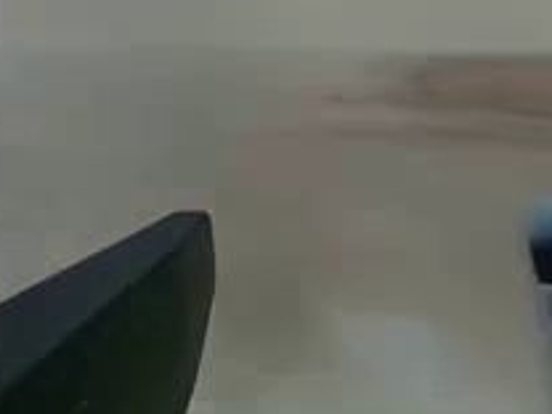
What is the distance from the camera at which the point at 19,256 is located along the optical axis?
0.427 feet

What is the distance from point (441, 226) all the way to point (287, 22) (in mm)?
34

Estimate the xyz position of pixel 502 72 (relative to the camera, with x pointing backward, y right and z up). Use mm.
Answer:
(-108, 29, 17)

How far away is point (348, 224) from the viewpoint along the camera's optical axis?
0.386 ft

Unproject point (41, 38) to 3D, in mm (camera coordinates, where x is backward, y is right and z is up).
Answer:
(-121, -31, 23)

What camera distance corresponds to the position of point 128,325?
0.282 feet

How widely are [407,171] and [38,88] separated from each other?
51 mm

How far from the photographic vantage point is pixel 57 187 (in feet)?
0.41

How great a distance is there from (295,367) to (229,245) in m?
0.02

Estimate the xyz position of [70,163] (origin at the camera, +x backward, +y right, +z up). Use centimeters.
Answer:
(-12.5, -2.7, 0.6)

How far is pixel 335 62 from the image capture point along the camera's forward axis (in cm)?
11.2

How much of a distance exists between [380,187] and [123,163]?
35 millimetres

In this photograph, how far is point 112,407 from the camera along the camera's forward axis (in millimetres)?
84

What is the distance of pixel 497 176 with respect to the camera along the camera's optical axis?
0.11m

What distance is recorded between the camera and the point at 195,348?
0.10 m

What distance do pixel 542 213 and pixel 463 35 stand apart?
0.084 feet

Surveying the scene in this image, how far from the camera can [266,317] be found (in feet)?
0.41
